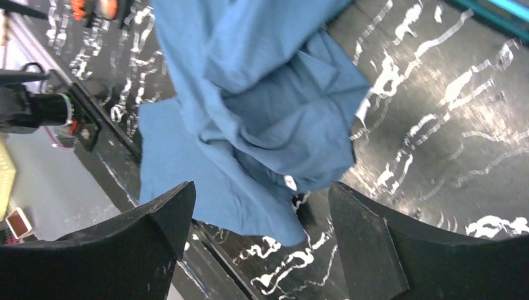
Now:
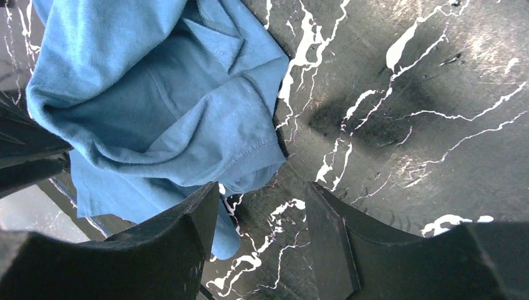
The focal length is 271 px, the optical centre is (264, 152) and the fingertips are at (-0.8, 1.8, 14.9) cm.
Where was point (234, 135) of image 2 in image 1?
[322, 138]
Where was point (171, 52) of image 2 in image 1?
[275, 74]
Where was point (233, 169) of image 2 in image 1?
[317, 165]
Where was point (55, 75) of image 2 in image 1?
[215, 74]
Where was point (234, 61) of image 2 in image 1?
[330, 84]
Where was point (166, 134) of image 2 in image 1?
[270, 130]
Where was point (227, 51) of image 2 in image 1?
[327, 75]
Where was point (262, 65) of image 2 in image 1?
[348, 90]
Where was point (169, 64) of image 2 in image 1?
[273, 82]
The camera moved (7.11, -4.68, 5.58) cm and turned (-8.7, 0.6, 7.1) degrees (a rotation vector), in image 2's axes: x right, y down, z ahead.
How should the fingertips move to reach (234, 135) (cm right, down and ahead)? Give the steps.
Match in image 1: (322, 138)
Lens distortion: small
With the camera's turn undone = (322, 138) rotated by (8.7, -0.6, -7.1) degrees = (315, 89)
Shift in x = 315 - 234 = 81 px
Pixels from centre = 315 - 264 = 51 px
Depth = (focal length * move right - pixels from centre * move ahead) / shift = (271 * 7.11 - 51 * 5.58) / 81 = (1926.81 - 284.58) / 81 = 1642.23 / 81 = 20.3 cm
Right of the camera = (x - centre x) * depth / focal length = (234 - 264) * 20.3 / 271 = -2.2 cm
Down from the camera = (y - centre y) * depth / focal length = (135 - 152) * 20.3 / 271 = -1.3 cm
From the fingertips = (right, down, depth) - fingertips = (-2.2, -1.3, 20.3) - (-0.8, 1.8, 14.9) = (-1.4, -3.1, 5.4) cm
Between the fingers? no
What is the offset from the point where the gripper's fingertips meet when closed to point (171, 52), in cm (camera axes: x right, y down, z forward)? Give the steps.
Match in image 1: (275, 74)
Lens distortion: small
With the camera's turn undone = (275, 74) rotated by (8.7, -0.6, -7.1) degrees = (260, 27)
Shift in x = 260 - 171 = 89 px
Pixels from centre = 260 - 264 = -4 px
Depth = (focal length * move right - pixels from centre * move ahead) / shift = (271 * 7.11 - (-4) * 5.58) / 89 = (1926.81 - (-22.32)) / 89 = 1949.13 / 89 = 21.9 cm
Right of the camera = (x - centre x) * depth / focal length = (171 - 264) * 21.9 / 271 = -7.5 cm
Down from the camera = (y - centre y) * depth / focal length = (52 - 152) * 21.9 / 271 = -8.1 cm
From the fingertips = (right, down, depth) - fingertips = (-7.5, -8.1, 21.9) - (-0.8, 1.8, 14.9) = (-6.7, -9.9, 7.0) cm
Between the fingers? no
